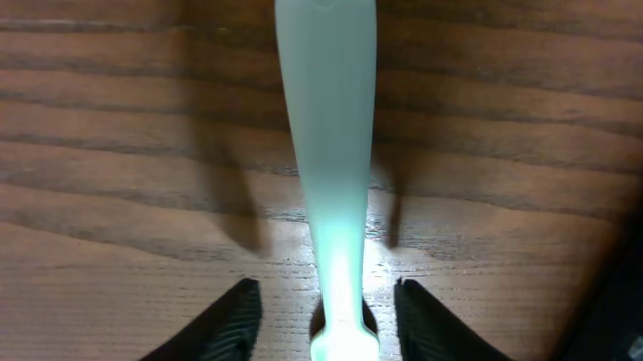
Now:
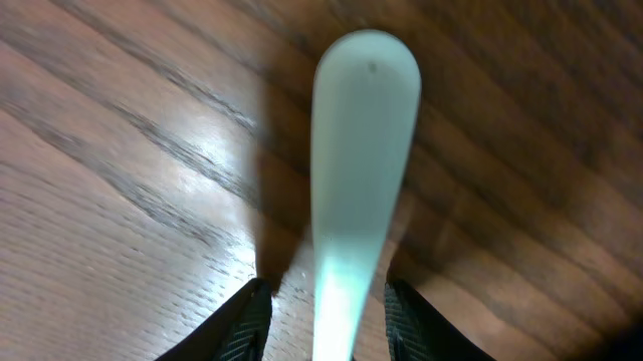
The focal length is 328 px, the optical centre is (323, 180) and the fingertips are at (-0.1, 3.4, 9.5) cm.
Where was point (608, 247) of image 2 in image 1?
[579, 89]
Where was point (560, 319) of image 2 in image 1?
[580, 182]
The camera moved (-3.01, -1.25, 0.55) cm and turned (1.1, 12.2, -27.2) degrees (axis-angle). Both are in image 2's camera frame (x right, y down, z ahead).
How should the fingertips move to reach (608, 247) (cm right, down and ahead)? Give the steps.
Match in image 1: (579, 89)
Lens distortion: small
Corrected for the turn = (579, 89) rotated by (-1.1, -12.2, 27.2) degrees = (492, 202)
Parallax in x = 492 - 608 = -116 px
Pixels from centre = 492 - 323 = 169 px
Depth = (focal length * move right - pixels from centre * move ahead) / parallax = (328 * (-3.01) - 169 * 0.55) / (-116) = (-987.28 - 92.95) / (-116) = -1080.23 / (-116) = 9.3 cm
Right of the camera = (x - centre x) * depth / focal length = (608 - 323) * 9.3 / 328 = 8.1 cm
Down from the camera = (y - centre y) * depth / focal length = (247 - 180) * 9.3 / 328 = 1.9 cm
Offset = (right, down, depth) - fingertips = (8.1, 1.9, 9.3) - (-0.1, 3.4, 9.5) = (8.2, -1.5, -0.2) cm
Between the fingers? no
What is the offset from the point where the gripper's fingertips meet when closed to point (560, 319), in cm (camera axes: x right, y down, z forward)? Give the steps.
Match in image 1: (580, 182)
Lens distortion: small
Corrected for the turn = (580, 182) rotated by (-1.1, -12.2, 27.2) degrees = (459, 276)
Parallax in x = 459 - 560 = -101 px
Pixels from centre = 459 - 323 = 136 px
Depth = (focal length * move right - pixels from centre * move ahead) / parallax = (328 * (-3.01) - 136 * 0.55) / (-101) = (-987.28 - 74.8) / (-101) = -1062.08 / (-101) = 10.5 cm
Right of the camera = (x - centre x) * depth / focal length = (560 - 323) * 10.5 / 328 = 7.6 cm
Down from the camera = (y - centre y) * depth / focal length = (319 - 180) * 10.5 / 328 = 4.4 cm
Offset = (right, down, depth) - fingertips = (7.6, 4.4, 10.5) - (-0.1, 3.4, 9.5) = (7.7, 1.0, 1.0) cm
Between the fingers? no
